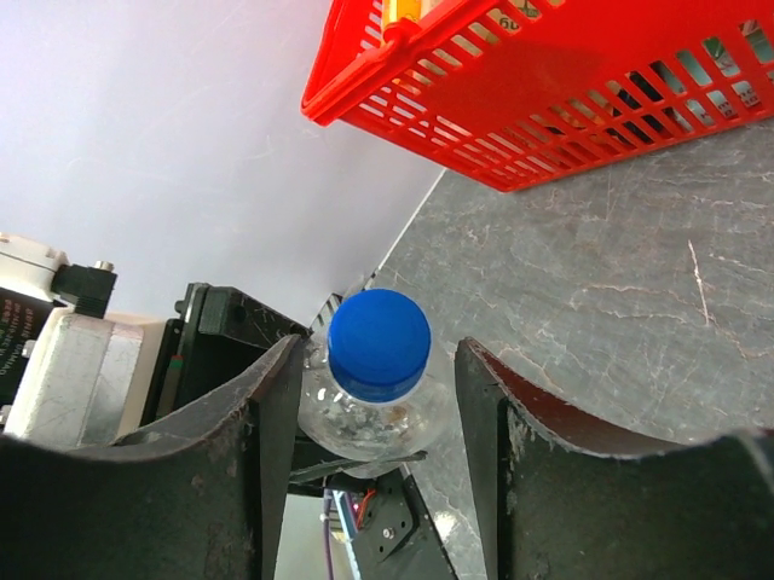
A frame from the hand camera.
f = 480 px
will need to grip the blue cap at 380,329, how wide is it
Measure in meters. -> 0.03 meters
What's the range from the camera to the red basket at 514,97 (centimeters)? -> 35 centimeters
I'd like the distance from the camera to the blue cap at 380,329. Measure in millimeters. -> 134 millimeters
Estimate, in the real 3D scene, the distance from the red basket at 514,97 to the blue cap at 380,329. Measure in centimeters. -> 28 centimeters
